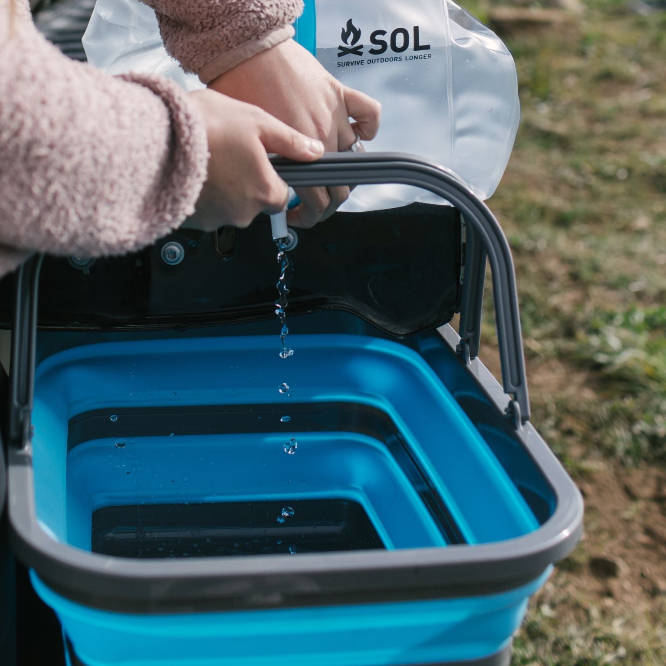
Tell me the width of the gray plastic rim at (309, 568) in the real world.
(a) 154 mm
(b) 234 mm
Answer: b
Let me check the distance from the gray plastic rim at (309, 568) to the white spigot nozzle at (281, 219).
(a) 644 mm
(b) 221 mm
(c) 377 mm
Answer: b
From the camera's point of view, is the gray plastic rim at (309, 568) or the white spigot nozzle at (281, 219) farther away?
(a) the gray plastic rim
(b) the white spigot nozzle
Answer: b
